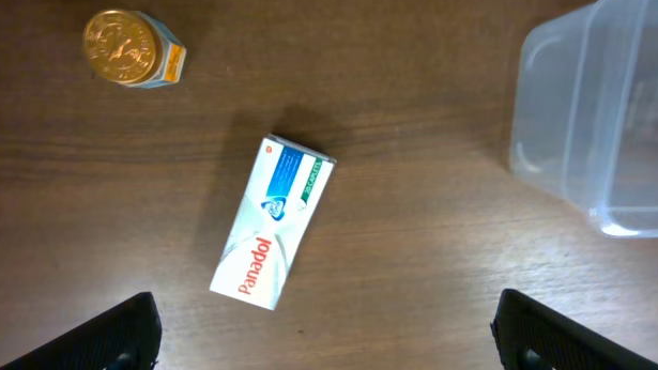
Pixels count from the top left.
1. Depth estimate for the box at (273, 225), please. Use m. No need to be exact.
0.24 m
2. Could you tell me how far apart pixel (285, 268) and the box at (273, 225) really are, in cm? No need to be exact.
4 cm
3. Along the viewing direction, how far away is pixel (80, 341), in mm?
68 mm
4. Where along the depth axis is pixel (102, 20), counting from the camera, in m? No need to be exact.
0.19 m
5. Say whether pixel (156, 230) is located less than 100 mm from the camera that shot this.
No
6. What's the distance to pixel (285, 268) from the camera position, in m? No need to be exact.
0.25 m
